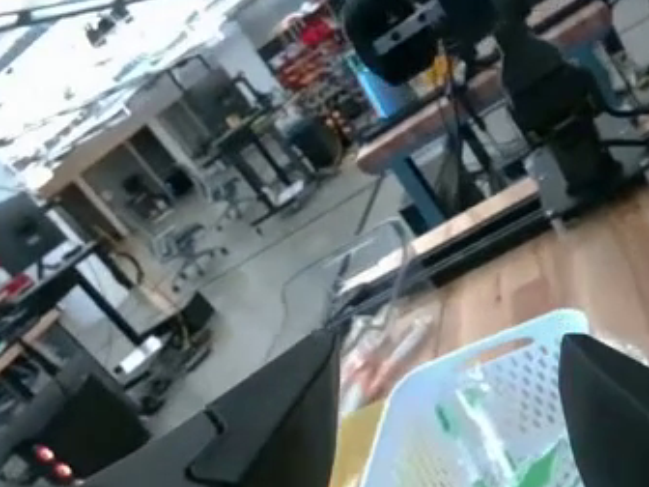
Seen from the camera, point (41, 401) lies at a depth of 343 cm.
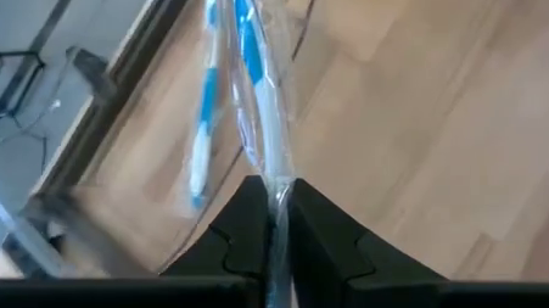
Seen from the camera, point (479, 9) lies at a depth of 29 cm.
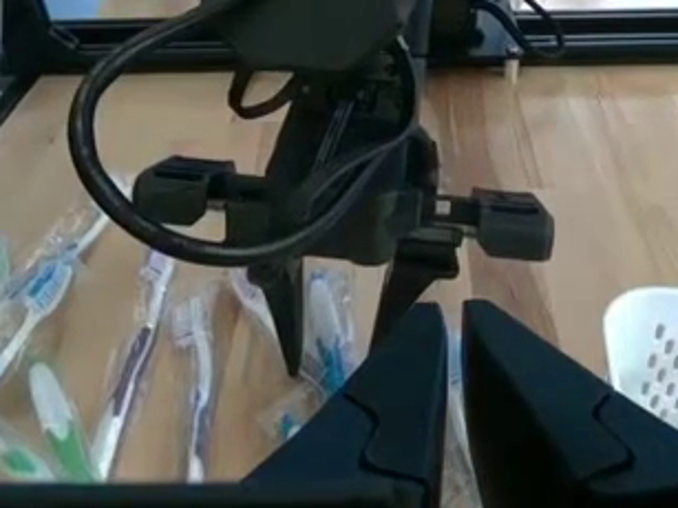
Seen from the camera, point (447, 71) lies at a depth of 60 cm.
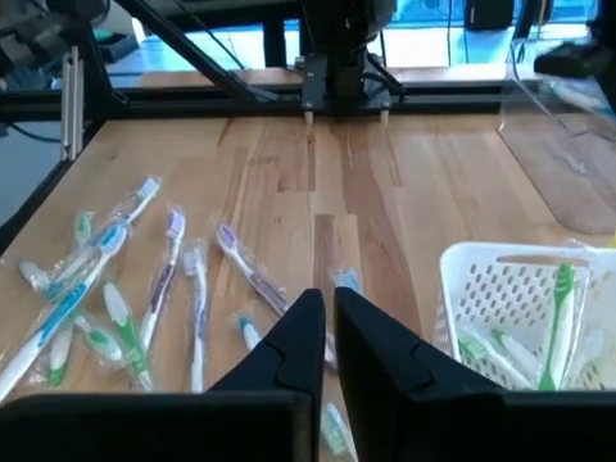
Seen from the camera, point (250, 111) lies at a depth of 60 cm.
